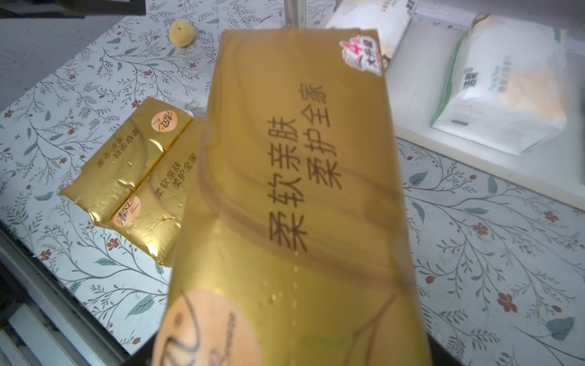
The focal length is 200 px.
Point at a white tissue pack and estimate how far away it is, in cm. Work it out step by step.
Pixel: (502, 102)
Edge pixels: (492, 147), (528, 22)
Size in pixels = √((528 - 492)² + (147 - 22)²) = 130 px
Real size ≈ 13.4 cm
Distance from the camera = focal length × real size / size in pixels = 200 × 13.4 / 130 = 20.6 cm
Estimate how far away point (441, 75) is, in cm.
27.9
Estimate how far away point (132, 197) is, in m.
0.225
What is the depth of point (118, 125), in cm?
36.8
